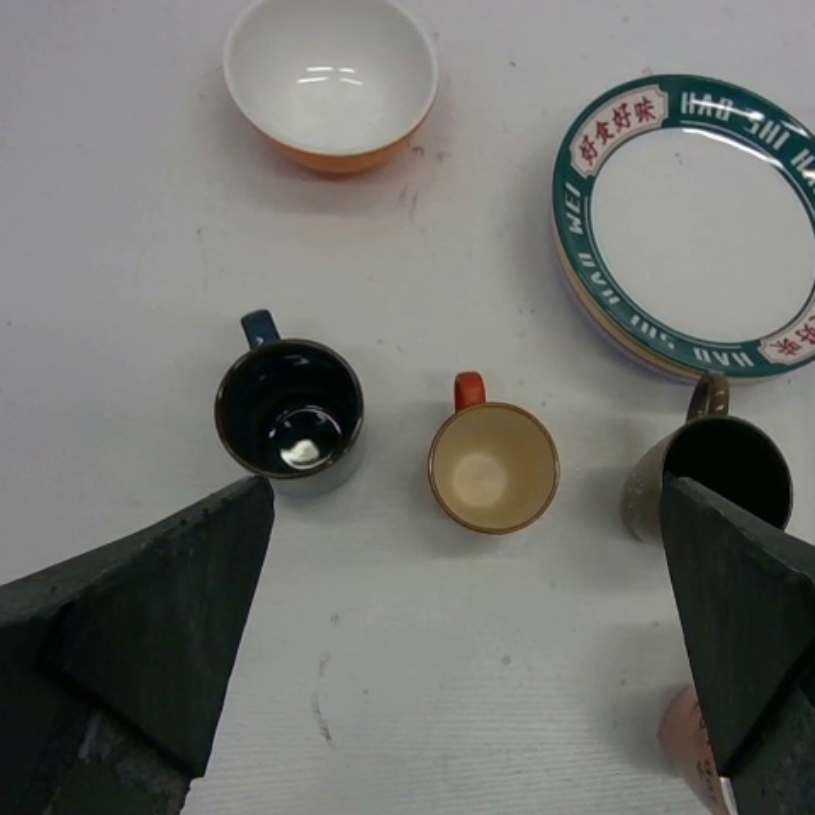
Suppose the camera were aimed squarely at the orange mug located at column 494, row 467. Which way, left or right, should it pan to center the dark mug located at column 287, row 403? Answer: left
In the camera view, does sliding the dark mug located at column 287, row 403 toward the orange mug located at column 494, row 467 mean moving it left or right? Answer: right
